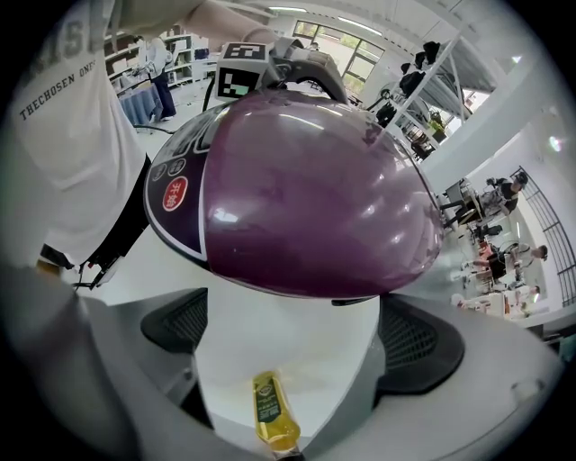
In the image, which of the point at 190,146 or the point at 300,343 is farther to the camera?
the point at 300,343

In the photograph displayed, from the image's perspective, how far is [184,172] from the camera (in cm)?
7.2

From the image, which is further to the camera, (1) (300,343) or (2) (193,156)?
(1) (300,343)

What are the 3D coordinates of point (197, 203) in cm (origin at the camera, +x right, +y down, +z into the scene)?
(-5.3, -1.4, 6.6)

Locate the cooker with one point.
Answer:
(296, 198)

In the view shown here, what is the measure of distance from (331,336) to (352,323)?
60mm

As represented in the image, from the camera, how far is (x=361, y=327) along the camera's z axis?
26.3 centimetres

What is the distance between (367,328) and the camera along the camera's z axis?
26.5cm

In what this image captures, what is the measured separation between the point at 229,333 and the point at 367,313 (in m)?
0.317

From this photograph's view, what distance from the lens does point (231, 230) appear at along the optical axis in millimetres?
76

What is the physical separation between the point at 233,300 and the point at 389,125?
5.068ft

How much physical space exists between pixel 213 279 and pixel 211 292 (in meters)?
0.025

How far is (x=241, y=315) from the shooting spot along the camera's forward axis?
0.221m

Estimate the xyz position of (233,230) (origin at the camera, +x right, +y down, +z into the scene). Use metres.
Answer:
(-0.035, 0.002, 0.076)

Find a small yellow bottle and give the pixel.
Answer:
(269, 410)

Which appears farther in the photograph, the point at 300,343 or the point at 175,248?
the point at 300,343

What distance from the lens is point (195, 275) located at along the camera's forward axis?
0.742 feet

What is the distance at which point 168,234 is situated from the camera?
6.0 cm

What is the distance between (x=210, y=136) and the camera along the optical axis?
0.098m
